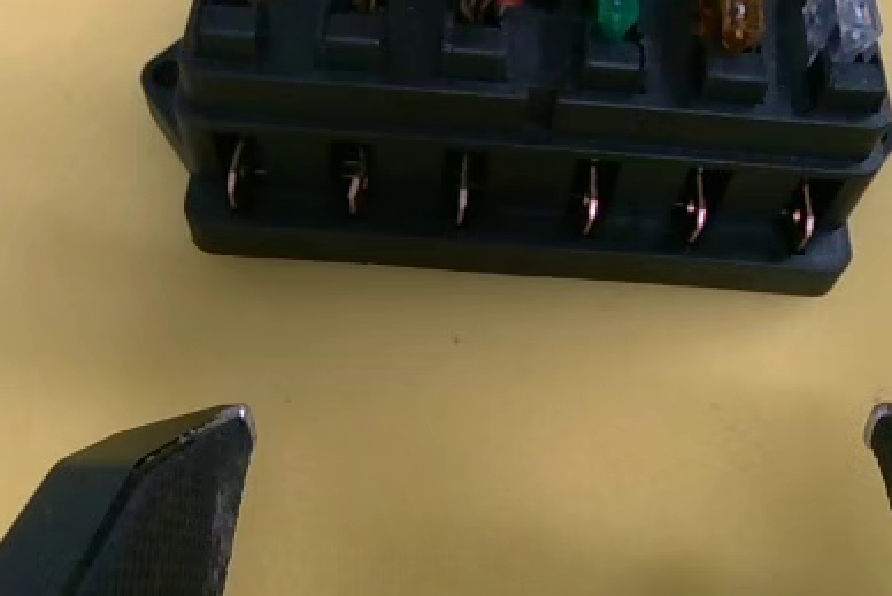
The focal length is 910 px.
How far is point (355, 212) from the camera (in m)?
0.122
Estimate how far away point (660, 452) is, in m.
0.121
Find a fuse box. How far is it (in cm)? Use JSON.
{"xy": [670, 118], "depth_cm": 11.1}
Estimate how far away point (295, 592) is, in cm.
10.8
